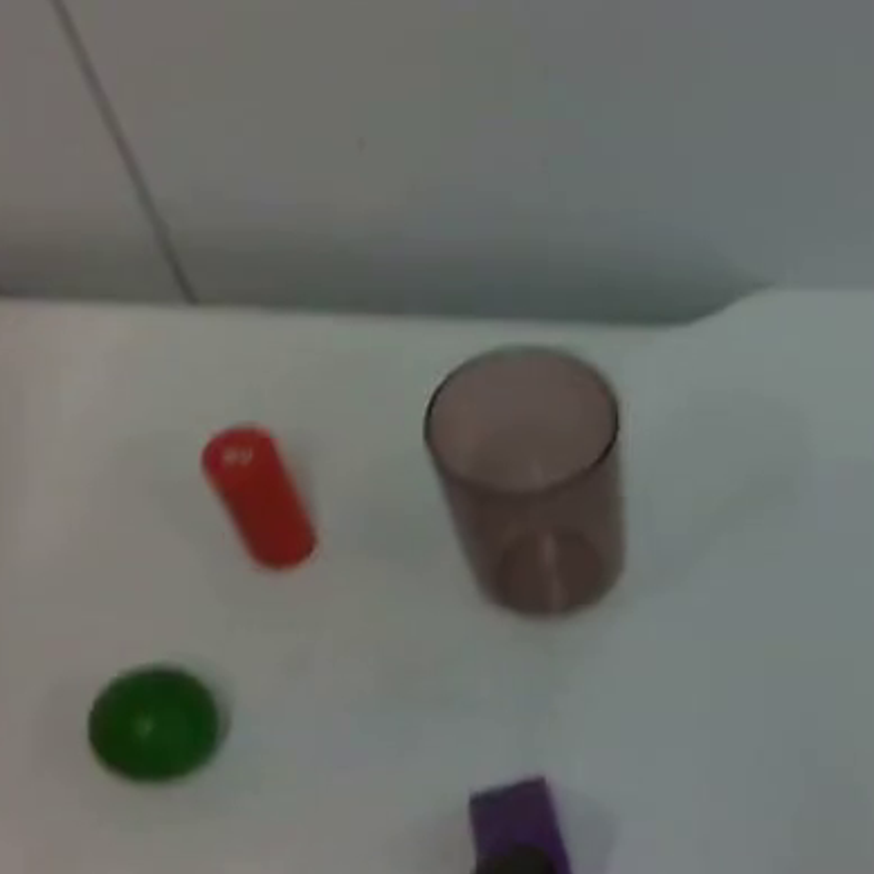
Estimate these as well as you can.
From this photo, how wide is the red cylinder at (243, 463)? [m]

0.026

